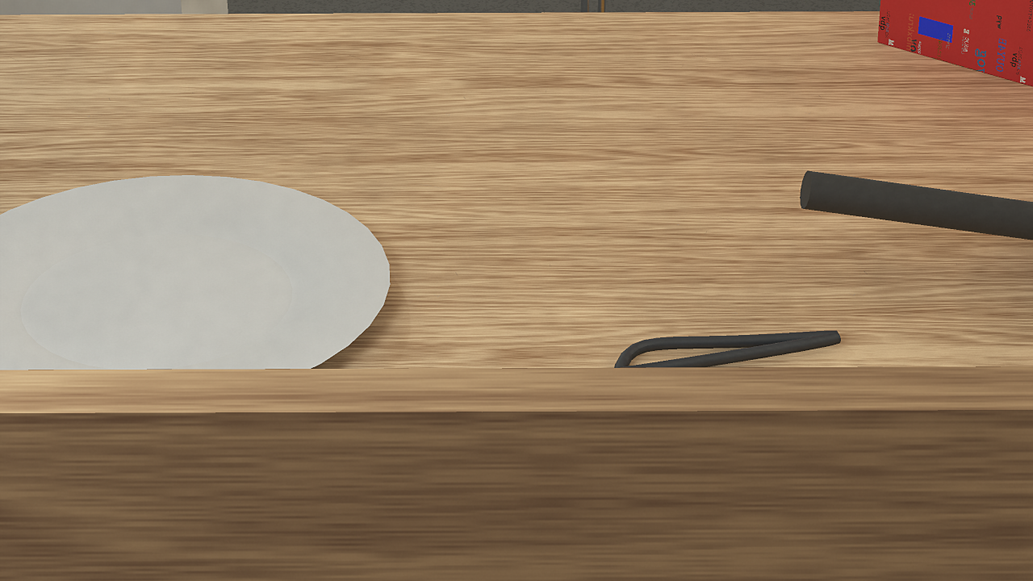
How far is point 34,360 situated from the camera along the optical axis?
50.04 inches

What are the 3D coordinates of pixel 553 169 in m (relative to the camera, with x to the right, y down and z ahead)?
(0.023, -0.076, 1.483)

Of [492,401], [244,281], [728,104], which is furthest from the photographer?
[728,104]

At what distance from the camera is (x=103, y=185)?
1.436 meters

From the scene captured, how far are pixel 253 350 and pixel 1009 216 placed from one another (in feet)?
1.406

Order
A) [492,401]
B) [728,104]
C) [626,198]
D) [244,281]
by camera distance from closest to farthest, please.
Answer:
[492,401]
[244,281]
[626,198]
[728,104]

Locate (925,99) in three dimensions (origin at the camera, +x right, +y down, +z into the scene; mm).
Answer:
(272, -127, 1569)

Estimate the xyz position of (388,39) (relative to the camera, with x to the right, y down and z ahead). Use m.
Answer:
(-0.090, -0.177, 1.658)

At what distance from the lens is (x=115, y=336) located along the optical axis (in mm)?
1302

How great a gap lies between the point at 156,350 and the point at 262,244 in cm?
12.6

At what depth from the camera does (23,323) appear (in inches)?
51.74

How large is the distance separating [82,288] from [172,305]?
0.188 feet

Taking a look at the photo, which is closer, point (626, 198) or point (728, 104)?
point (626, 198)

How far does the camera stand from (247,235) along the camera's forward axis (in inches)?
55.02

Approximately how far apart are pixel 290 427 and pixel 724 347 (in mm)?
736

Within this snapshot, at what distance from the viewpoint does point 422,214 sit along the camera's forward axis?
143.2 centimetres

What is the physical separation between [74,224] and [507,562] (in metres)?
0.852

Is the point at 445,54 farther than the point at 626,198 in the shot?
Yes

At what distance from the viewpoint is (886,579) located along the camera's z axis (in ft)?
1.970

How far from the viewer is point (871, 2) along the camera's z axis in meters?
3.936

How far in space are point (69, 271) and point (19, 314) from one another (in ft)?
0.173

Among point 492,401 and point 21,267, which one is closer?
point 492,401

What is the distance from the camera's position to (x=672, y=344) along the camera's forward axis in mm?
1291
